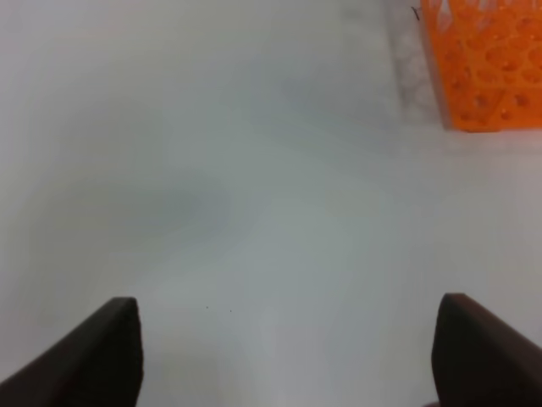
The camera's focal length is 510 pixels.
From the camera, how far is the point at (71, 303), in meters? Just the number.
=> 0.34
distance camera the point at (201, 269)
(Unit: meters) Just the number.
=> 0.36
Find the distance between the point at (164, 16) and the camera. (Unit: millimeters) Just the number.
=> 494
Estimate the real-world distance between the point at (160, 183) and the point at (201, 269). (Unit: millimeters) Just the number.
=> 80
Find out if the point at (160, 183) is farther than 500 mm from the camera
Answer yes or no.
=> No
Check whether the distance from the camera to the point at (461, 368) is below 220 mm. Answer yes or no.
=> Yes
